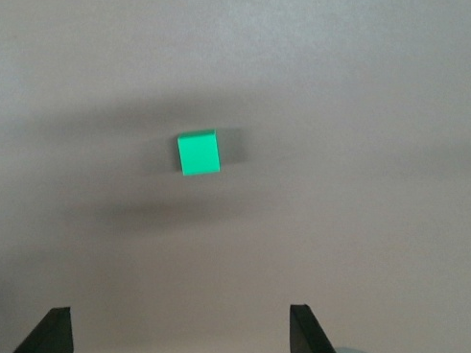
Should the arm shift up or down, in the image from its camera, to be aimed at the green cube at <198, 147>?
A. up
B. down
A.
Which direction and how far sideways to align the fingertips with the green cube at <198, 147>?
0.6 centimetres to the right
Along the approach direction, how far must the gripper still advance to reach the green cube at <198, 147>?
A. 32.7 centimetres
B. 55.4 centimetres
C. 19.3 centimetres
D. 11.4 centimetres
C.
